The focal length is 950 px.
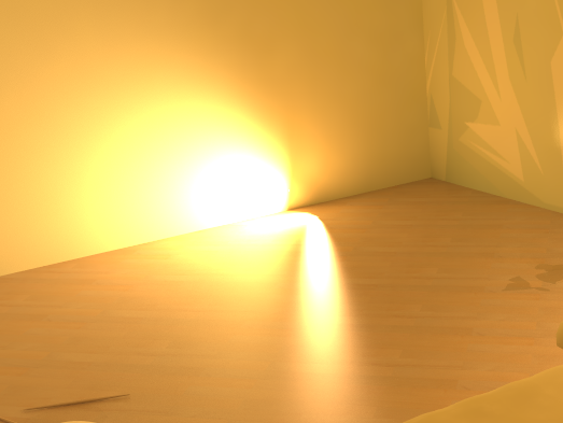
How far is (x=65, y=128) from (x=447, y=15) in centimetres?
196

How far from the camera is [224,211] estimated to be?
15.1ft

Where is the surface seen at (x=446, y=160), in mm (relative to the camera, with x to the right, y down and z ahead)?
(864, -265, 5001)

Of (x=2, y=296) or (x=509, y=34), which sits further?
(x=509, y=34)

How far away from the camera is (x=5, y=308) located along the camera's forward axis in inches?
148

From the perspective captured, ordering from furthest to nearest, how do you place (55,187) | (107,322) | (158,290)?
(55,187), (158,290), (107,322)

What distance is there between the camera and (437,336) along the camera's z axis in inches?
122

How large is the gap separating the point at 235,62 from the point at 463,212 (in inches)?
50.3

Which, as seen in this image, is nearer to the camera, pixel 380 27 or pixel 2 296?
pixel 2 296

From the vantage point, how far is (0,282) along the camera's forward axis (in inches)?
161

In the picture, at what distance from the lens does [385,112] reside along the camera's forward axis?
494 centimetres

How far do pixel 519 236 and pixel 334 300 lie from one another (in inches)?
39.2

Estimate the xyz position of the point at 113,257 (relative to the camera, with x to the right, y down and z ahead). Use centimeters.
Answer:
(-75, 21, 428)

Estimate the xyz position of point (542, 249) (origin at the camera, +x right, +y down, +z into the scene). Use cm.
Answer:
(105, 15, 385)

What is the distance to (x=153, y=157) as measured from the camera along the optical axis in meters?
4.39

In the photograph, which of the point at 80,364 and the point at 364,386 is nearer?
the point at 364,386

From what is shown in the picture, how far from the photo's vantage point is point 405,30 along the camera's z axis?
4.89 metres

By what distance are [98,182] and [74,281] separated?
20.4 inches

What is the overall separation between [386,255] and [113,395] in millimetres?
1460

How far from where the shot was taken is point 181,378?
9.78 feet

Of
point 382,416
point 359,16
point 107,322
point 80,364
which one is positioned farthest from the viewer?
point 359,16

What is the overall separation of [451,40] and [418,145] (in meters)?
0.61

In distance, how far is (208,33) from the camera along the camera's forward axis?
4400 mm
